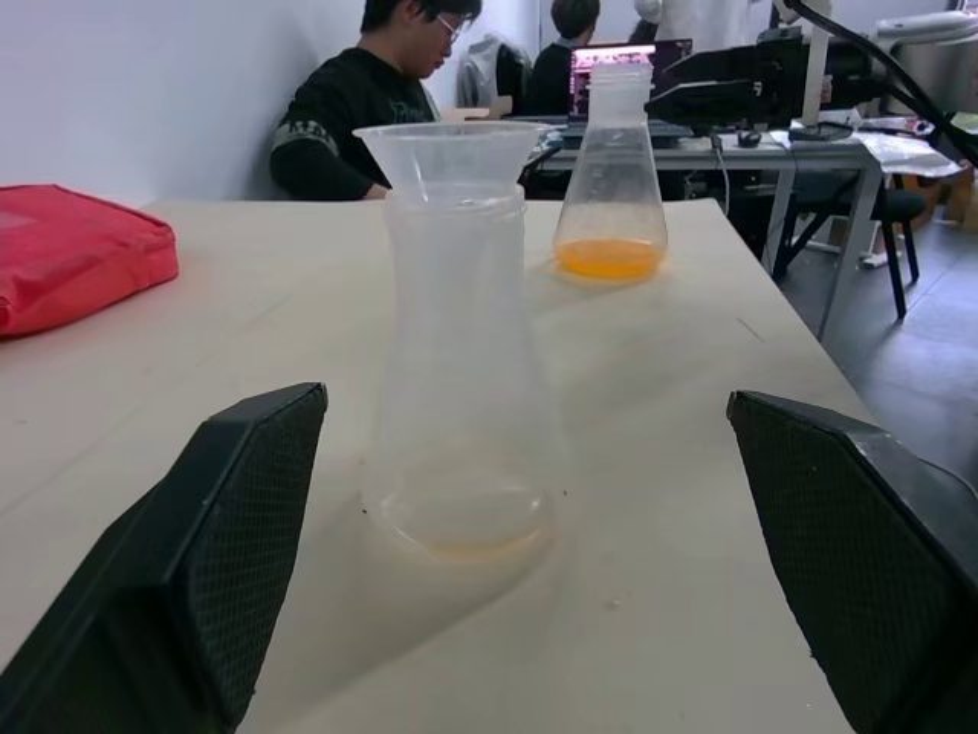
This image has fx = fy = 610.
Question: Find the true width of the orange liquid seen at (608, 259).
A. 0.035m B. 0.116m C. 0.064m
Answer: A.

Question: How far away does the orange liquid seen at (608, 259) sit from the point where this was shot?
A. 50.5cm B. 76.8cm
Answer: A.

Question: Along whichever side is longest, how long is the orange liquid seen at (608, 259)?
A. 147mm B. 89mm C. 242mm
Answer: B.

